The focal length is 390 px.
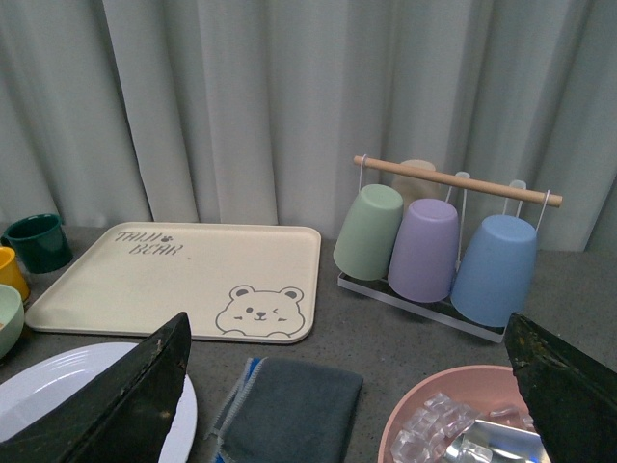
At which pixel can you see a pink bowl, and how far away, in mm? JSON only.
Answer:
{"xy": [423, 406], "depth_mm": 302}

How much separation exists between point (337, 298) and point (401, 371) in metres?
0.144

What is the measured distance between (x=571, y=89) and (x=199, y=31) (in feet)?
1.789

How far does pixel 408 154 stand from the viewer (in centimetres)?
61.8

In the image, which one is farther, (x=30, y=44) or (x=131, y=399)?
(x=30, y=44)

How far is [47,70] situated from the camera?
1.852 ft

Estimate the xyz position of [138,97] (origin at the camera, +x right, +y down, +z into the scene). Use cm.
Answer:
(-25.1, -20.3, 56.1)

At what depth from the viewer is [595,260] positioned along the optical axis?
62.0cm

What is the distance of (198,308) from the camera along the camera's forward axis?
1.723 feet

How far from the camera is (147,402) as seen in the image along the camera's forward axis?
7.8 cm

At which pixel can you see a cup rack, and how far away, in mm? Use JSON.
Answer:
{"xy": [455, 179], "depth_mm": 479}

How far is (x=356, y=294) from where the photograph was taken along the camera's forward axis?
21.57 inches

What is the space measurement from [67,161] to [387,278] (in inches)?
22.50

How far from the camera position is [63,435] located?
0.201 feet

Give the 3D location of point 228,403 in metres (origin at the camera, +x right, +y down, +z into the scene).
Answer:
(-0.081, 0.167, 0.380)

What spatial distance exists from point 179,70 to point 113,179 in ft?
0.748

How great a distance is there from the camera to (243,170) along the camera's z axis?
627mm

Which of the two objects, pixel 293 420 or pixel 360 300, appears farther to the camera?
pixel 360 300

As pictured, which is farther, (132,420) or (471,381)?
(471,381)
